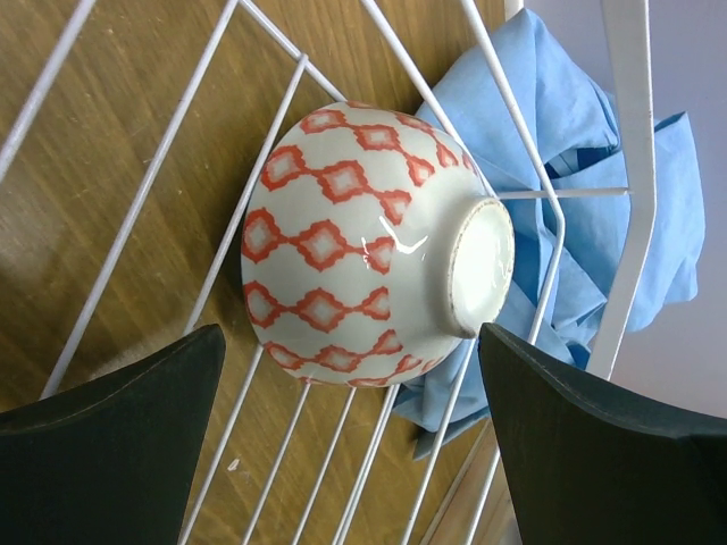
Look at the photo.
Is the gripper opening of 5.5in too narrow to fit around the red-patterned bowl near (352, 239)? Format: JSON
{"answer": false}
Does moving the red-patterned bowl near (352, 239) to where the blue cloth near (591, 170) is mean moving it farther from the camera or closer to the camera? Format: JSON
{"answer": "farther"}
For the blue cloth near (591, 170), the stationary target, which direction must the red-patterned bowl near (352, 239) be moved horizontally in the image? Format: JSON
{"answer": "right"}
